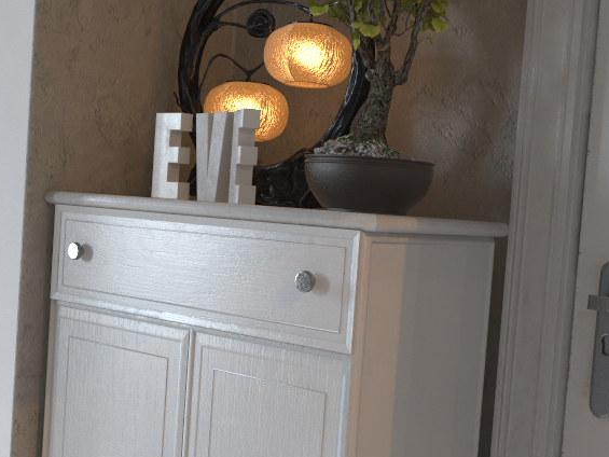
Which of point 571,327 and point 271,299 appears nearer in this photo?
point 271,299

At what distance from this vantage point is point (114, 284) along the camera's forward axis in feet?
4.84

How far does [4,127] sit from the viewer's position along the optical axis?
62.9 inches

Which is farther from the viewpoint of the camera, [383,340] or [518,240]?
[518,240]

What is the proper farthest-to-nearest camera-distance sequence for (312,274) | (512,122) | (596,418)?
(512,122), (596,418), (312,274)

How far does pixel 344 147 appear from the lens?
4.43ft

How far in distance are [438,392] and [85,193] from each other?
2.09ft

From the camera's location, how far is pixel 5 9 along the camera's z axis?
160cm

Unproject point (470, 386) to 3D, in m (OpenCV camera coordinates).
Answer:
(0.25, 0.24, 1.42)

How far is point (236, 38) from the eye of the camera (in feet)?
6.24

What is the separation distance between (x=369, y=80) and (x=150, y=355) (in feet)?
1.72

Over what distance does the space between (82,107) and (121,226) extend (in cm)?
28

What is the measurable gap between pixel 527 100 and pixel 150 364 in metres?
0.69

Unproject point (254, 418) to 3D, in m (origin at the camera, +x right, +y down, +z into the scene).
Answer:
(-0.07, 0.26, 1.30)

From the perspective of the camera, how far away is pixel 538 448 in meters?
1.42

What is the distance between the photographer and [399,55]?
1.66 meters

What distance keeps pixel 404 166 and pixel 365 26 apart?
21 centimetres

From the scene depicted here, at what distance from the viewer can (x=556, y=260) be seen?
141 cm

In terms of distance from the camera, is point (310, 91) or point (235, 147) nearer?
point (235, 147)

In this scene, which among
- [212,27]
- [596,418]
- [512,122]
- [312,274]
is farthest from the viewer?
[212,27]

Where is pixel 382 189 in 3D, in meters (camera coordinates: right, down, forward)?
(0.11, -0.05, 1.33)

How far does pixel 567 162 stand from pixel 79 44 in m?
0.82

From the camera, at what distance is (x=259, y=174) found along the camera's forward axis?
159cm
